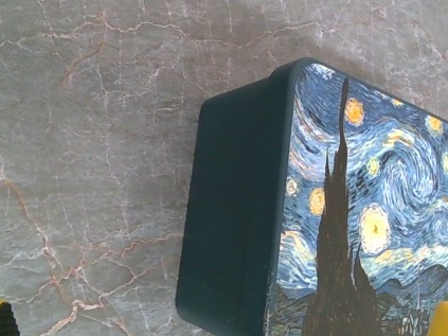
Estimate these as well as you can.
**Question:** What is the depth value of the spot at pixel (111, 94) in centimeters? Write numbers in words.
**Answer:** twenty centimetres

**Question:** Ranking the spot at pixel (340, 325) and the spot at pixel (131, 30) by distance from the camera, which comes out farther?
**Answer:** the spot at pixel (131, 30)

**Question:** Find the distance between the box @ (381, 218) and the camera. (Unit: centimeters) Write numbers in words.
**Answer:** twenty centimetres

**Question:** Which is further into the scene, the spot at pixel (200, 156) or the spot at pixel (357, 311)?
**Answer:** the spot at pixel (200, 156)

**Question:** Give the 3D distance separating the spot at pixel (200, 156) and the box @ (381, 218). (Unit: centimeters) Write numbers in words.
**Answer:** nine centimetres

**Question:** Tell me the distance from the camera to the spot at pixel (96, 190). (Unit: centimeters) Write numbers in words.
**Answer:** nineteen centimetres

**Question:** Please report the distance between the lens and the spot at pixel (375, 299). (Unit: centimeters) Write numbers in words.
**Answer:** nineteen centimetres

